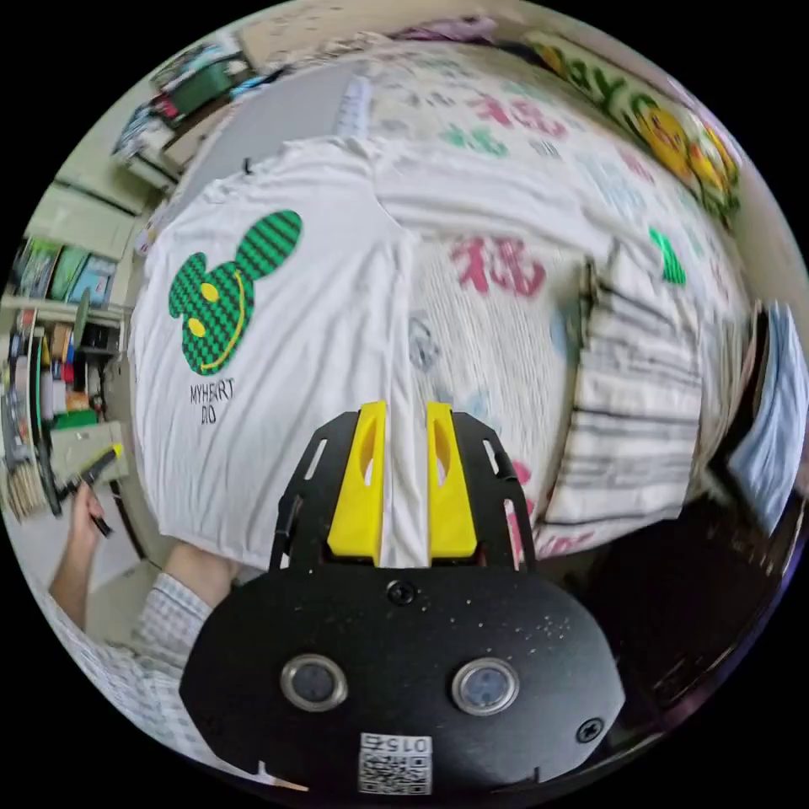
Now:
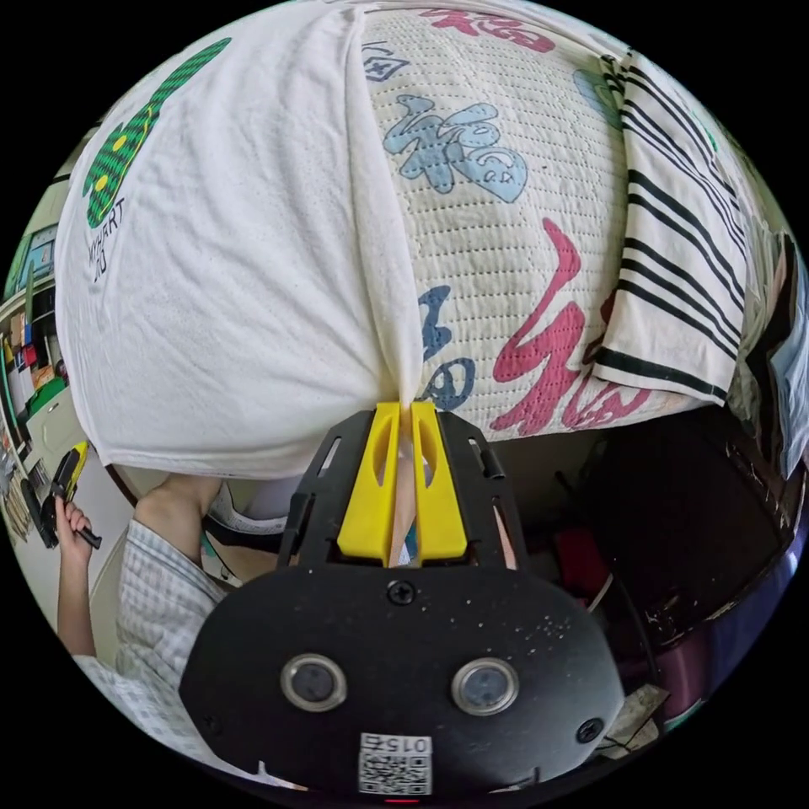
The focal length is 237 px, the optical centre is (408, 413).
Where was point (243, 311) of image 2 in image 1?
hidden
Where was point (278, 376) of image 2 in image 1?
hidden
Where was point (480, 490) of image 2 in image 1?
on the gripper
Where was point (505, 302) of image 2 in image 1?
hidden
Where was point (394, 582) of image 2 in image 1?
on the gripper
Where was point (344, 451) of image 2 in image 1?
moved
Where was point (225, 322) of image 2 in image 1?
hidden
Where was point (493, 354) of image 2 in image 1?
hidden
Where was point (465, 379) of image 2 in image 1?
hidden
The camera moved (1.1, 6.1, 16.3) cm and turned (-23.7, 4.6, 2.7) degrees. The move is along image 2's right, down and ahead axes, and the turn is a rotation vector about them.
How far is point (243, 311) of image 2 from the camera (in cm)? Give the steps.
Match in image 1: hidden, so can't triangulate
Depth by eye ≈ 12.2 cm
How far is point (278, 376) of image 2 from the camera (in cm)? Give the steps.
Match in image 1: hidden, so can't triangulate
Depth by eye ≈ 14.4 cm
